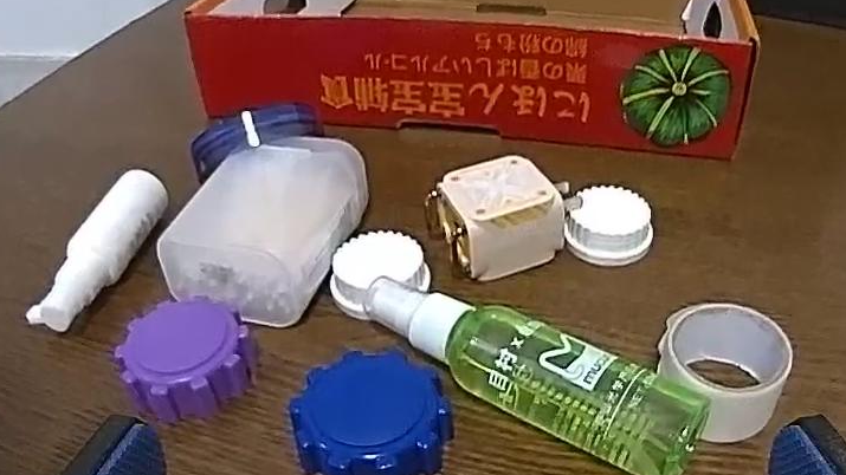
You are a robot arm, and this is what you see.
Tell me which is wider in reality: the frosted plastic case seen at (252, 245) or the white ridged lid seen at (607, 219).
The frosted plastic case.

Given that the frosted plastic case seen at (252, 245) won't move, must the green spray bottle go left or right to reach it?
Left.

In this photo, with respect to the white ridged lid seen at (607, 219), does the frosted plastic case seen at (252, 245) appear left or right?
Left.

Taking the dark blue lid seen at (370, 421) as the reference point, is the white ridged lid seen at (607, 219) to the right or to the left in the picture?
Right.

